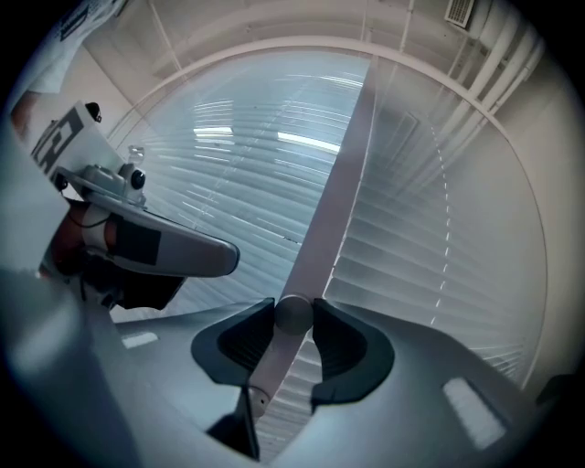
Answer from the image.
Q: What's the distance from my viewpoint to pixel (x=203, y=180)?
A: 20.0 cm
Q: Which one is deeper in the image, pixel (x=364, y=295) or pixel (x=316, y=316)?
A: Pixel (x=364, y=295)
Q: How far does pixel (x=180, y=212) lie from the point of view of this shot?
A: 19.0 cm
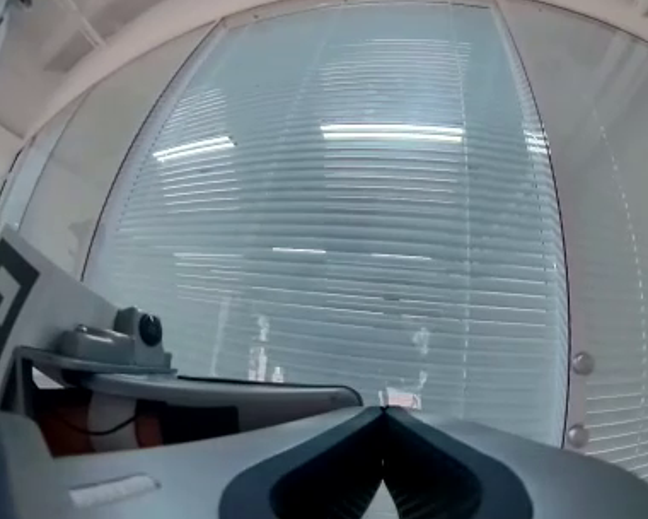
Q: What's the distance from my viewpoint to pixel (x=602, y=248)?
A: 29.7 cm
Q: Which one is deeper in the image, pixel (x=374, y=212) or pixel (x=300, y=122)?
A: Pixel (x=300, y=122)
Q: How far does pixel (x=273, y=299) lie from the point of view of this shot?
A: 45.9 cm
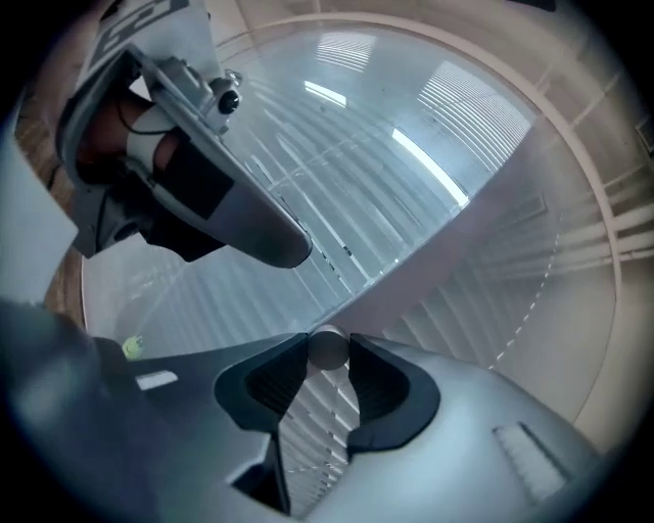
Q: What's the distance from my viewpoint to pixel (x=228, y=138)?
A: 20.4 cm
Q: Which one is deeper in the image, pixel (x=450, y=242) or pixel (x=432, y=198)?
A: Pixel (x=432, y=198)
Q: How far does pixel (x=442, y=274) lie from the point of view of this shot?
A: 11.8 cm
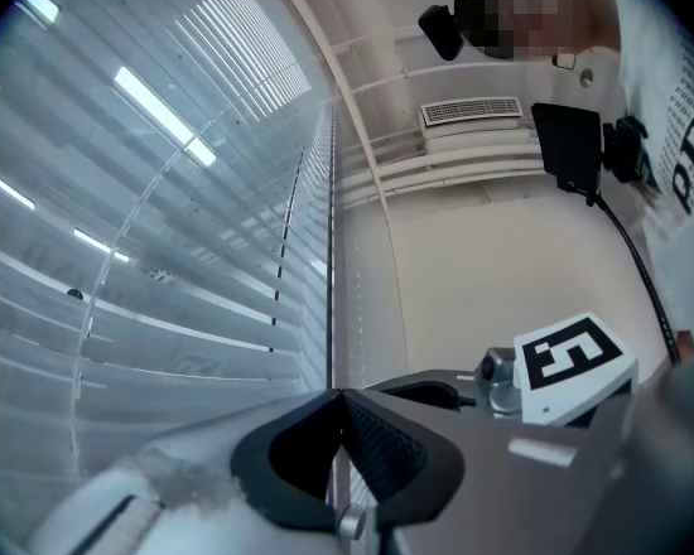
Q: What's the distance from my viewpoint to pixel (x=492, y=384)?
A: 10.4 cm
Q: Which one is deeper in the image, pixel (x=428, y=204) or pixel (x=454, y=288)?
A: Pixel (x=428, y=204)
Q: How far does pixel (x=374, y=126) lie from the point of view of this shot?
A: 190.7 cm
